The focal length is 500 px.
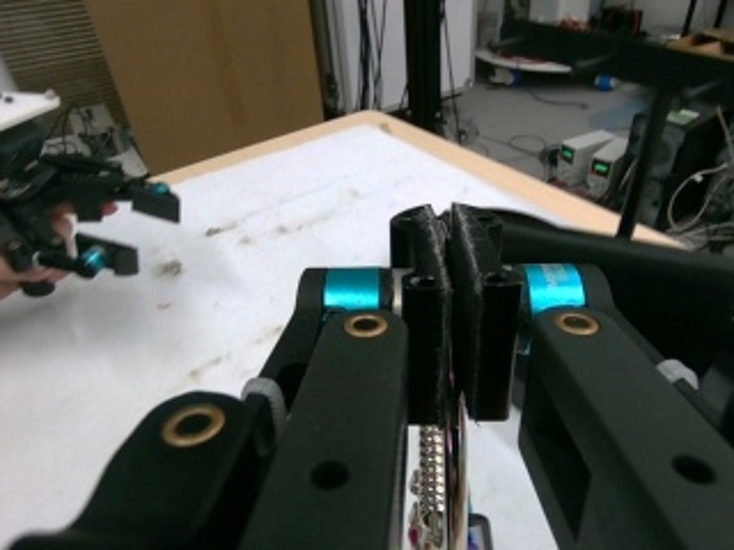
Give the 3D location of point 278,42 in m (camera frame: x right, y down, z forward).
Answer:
(-0.320, -0.853, 1.844)

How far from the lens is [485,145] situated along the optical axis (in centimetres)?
211.4

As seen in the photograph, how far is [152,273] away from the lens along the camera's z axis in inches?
18.77

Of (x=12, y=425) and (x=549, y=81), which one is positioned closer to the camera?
(x=12, y=425)

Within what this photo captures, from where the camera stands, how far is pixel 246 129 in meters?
1.961

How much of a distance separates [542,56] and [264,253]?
11.67 inches

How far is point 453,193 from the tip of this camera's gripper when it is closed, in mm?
455

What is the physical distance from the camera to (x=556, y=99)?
249.7cm

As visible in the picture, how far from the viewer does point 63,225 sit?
0.385 m

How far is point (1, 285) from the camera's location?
413 millimetres

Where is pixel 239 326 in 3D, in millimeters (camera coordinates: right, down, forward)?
(-101, 41, 406)

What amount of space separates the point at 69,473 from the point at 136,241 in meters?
0.265

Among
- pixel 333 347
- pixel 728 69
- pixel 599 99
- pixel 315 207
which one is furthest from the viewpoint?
pixel 599 99

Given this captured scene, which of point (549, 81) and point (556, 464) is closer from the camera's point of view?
point (556, 464)

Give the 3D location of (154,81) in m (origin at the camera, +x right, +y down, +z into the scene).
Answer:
(-0.718, -0.660, 1.741)

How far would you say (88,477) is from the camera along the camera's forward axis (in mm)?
312

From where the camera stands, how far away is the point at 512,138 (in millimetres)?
2145

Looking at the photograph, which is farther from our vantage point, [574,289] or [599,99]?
[599,99]

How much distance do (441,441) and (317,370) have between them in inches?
1.52

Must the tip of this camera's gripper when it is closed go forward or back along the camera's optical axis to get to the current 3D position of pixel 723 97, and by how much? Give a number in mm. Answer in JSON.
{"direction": "forward", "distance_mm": 143}

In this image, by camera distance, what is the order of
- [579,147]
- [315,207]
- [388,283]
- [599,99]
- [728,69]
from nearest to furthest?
[388,283] → [728,69] → [315,207] → [579,147] → [599,99]

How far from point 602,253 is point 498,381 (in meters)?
0.241

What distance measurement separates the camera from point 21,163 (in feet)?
1.181

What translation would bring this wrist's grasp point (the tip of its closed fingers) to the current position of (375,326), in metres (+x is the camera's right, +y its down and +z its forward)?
(-0.015, 0.001, -0.036)

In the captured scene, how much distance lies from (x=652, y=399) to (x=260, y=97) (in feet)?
6.680

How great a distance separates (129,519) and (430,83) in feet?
5.006

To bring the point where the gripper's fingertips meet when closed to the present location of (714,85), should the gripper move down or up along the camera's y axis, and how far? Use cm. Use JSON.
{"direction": "up", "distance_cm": 10.6}
